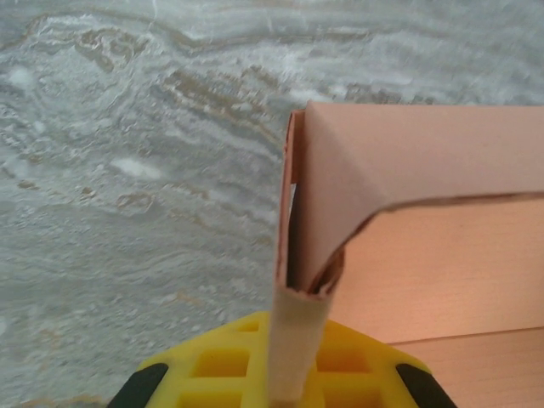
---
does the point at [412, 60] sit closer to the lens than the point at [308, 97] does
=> No
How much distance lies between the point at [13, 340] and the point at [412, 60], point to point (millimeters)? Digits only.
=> 400
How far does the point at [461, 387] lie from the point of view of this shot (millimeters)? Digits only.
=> 131
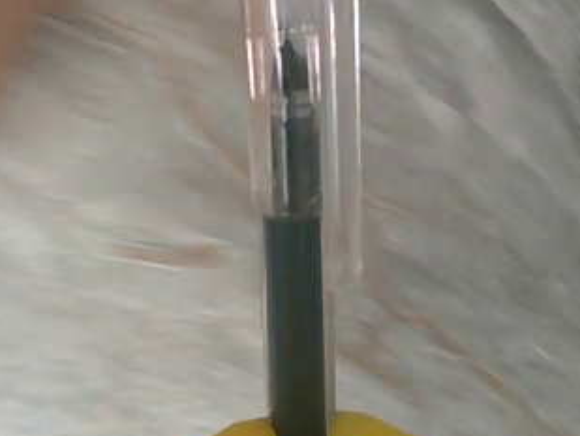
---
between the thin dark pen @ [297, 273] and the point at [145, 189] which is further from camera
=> point at [145, 189]
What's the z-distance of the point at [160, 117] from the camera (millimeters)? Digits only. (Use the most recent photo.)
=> 182
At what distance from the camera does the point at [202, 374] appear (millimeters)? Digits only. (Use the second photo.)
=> 183
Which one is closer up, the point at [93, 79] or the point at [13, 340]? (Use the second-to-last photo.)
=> point at [13, 340]
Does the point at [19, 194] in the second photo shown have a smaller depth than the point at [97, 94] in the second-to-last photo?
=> Yes
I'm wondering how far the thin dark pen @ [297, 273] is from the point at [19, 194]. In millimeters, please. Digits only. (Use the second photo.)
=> 125
